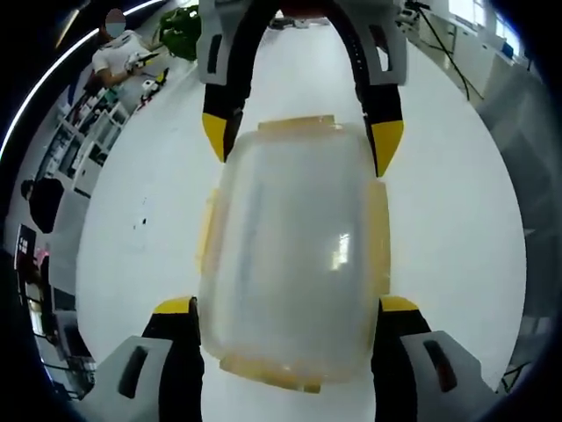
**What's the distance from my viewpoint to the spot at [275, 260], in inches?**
Approximately 5.6 inches

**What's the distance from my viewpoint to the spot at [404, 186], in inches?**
Approximately 6.4 inches

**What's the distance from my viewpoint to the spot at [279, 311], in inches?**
Approximately 4.9 inches

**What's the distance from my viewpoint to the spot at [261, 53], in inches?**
Approximately 14.9 inches

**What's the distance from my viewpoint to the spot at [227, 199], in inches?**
Approximately 7.0 inches

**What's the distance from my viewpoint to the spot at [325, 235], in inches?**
Approximately 5.6 inches

